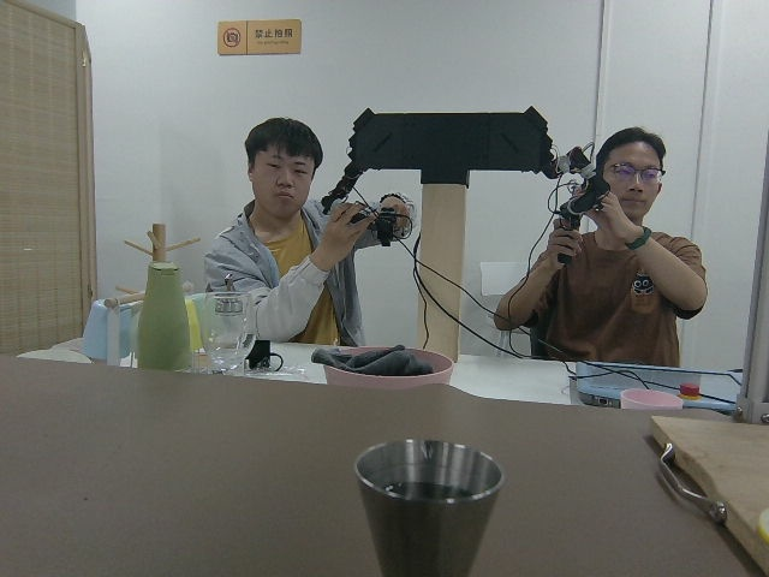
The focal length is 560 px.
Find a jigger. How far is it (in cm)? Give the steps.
Location: (423, 541)
Opposite edges: (364, 508), (492, 508)
Size in pixels = 492 - 364 = 128 px
True size ~ 4.0 cm
Depth = focal length * true size / size in pixels = 560 * 4.0 / 128 = 17.5 cm
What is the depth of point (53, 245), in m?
1.823
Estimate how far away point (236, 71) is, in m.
2.606
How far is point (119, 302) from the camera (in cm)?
86.6
